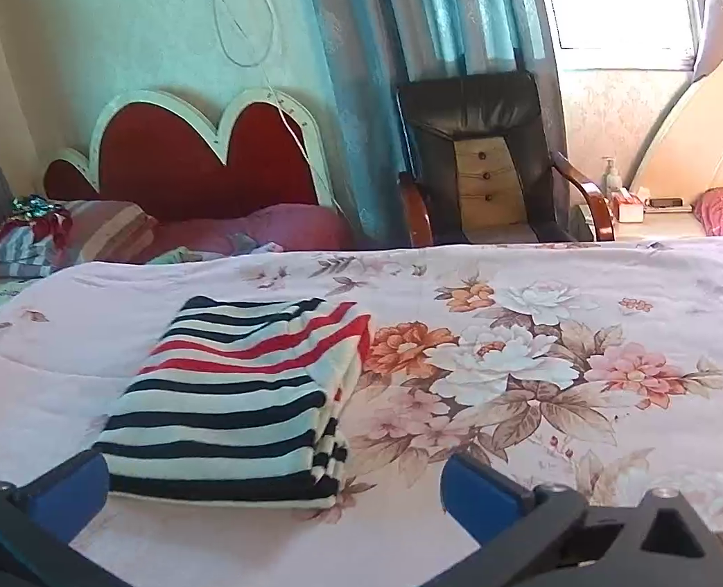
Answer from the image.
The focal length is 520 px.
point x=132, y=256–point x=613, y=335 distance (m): 1.65
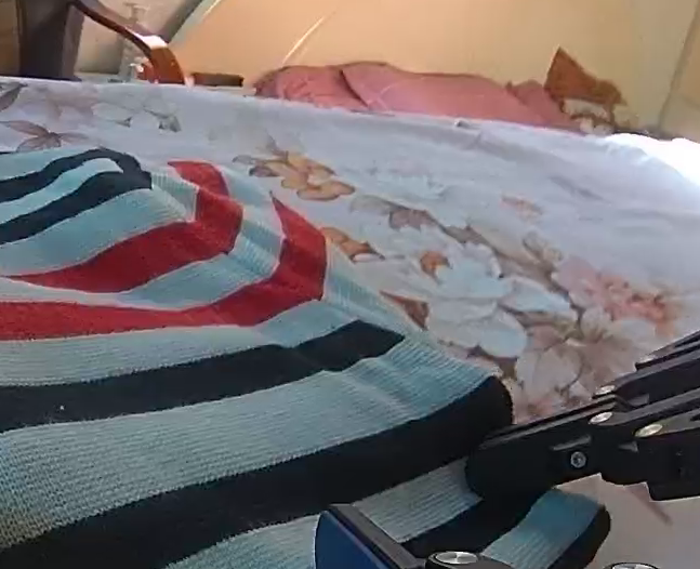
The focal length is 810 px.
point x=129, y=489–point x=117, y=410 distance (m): 0.03
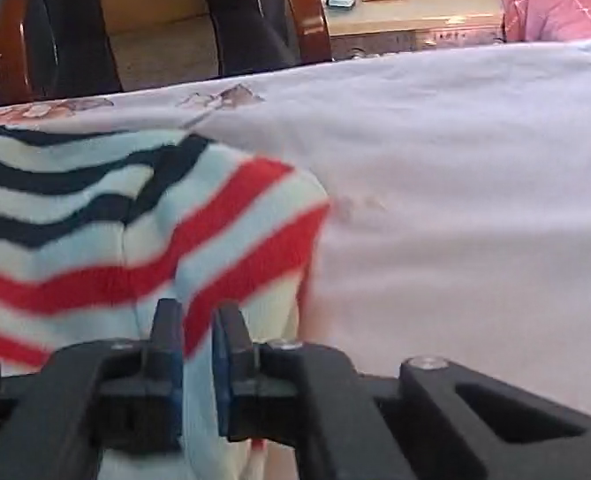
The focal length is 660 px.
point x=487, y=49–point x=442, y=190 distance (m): 0.16
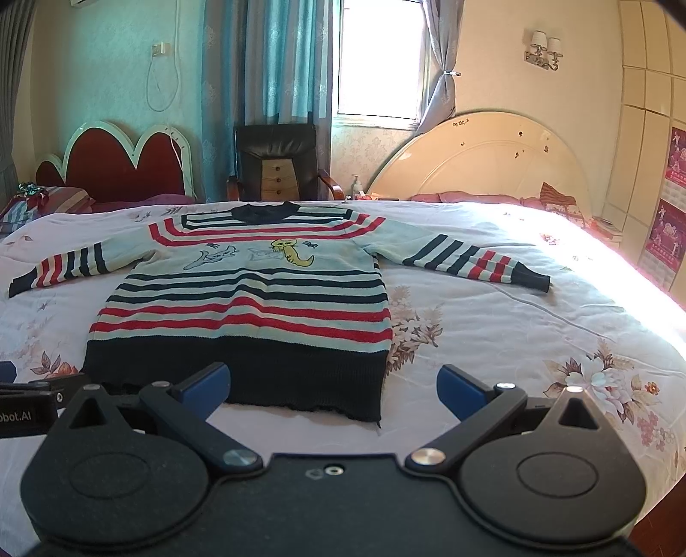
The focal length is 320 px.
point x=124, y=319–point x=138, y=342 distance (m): 0.07
